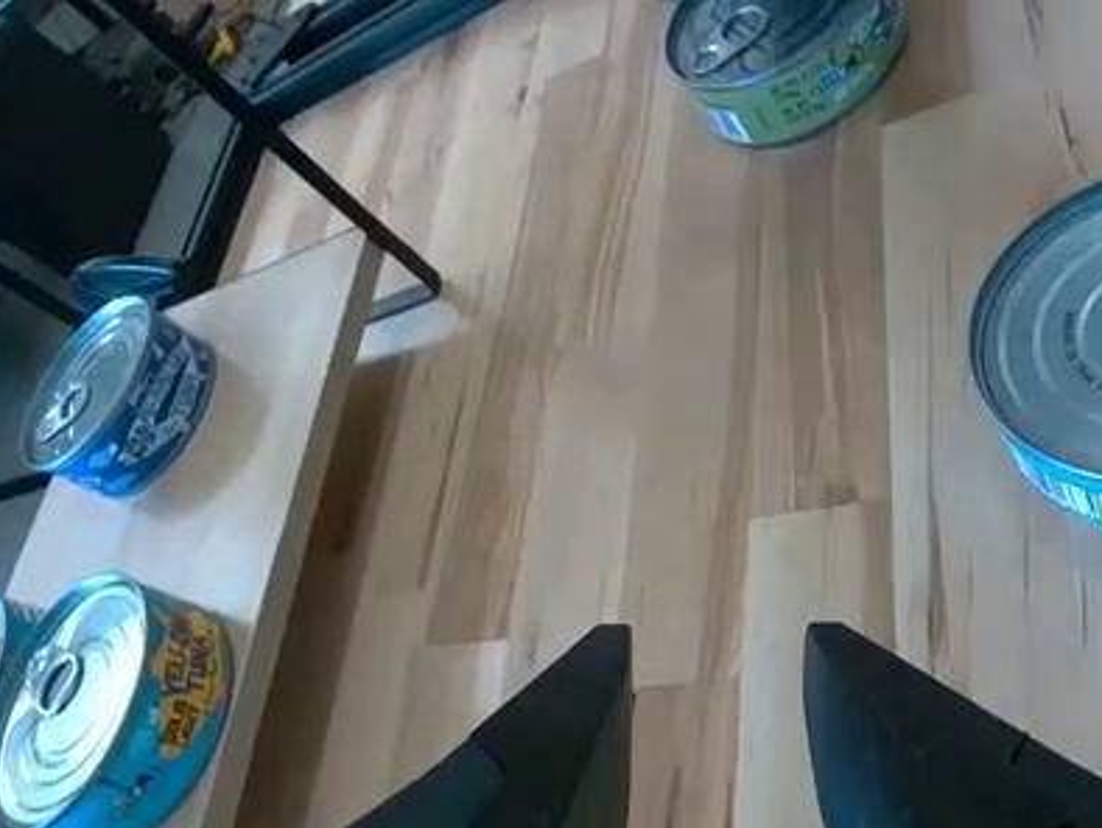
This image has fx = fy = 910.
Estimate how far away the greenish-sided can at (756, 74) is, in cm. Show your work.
Real span ≈ 7.6 cm
Edge pixels: (675, 74), (888, 74)
Span in pixels = 888 - 675 = 213 px
Distance from the camera = focal length * real span / span in pixels = 910 * 7.6 / 213 = 32.5 cm
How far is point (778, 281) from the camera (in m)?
0.308
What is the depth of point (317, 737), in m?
0.335
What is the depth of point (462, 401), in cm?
37.2
